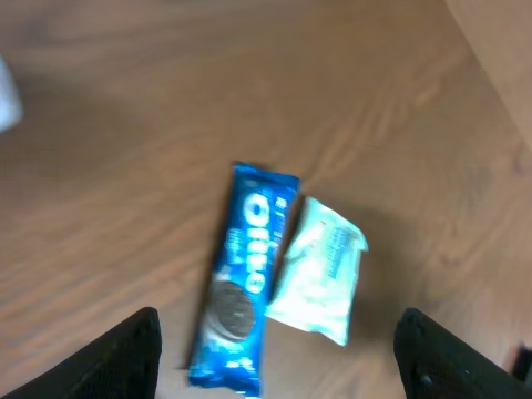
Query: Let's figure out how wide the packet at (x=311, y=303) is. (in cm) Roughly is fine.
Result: From the image, the width of the packet at (x=311, y=303) is estimated at 8 centimetres.
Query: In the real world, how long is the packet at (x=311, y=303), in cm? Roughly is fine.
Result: At its longest, the packet at (x=311, y=303) measures roughly 12 centimetres.
